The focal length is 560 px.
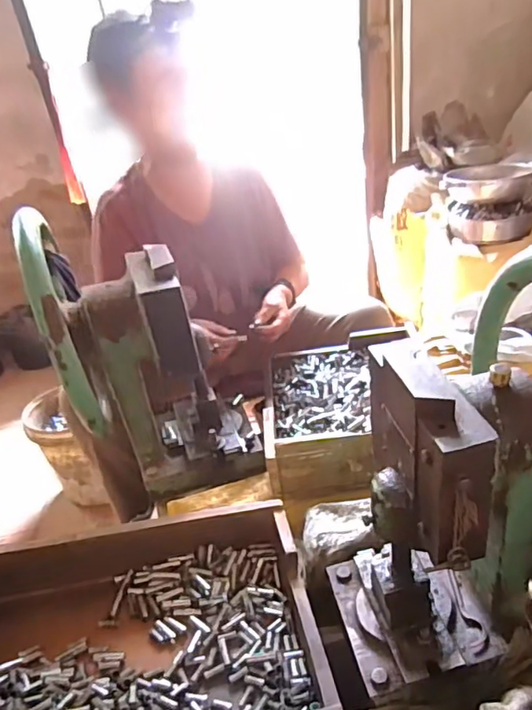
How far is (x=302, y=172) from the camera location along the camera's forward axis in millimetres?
2529

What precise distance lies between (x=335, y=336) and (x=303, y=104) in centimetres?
131.8

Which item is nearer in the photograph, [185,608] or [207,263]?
[185,608]

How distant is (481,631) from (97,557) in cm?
53.7

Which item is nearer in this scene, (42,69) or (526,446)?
(526,446)

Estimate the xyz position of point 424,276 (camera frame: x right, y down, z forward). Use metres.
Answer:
(0.595, -0.272, 2.062)

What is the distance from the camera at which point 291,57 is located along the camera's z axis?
2334 mm

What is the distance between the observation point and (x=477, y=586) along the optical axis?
66.5 cm

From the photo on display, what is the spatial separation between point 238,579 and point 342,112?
6.751 ft

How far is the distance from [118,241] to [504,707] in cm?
122.4

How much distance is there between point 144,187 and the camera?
139.3cm

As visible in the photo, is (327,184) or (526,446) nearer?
(526,446)

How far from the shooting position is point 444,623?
25.00 inches

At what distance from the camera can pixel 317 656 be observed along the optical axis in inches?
24.12

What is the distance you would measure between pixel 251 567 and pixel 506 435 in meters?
0.45

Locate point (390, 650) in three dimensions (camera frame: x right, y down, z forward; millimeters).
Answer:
(150, 362, 617)

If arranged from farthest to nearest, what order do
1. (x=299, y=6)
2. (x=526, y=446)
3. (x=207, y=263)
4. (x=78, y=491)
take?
1. (x=299, y=6)
2. (x=78, y=491)
3. (x=207, y=263)
4. (x=526, y=446)

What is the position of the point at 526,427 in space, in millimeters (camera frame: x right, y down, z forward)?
(257, 72, 511)

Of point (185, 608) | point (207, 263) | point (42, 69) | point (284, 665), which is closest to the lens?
point (284, 665)

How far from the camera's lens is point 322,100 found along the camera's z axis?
239.1 centimetres

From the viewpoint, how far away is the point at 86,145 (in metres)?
2.10

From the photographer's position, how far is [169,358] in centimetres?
95.9

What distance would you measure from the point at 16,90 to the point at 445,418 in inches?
99.75
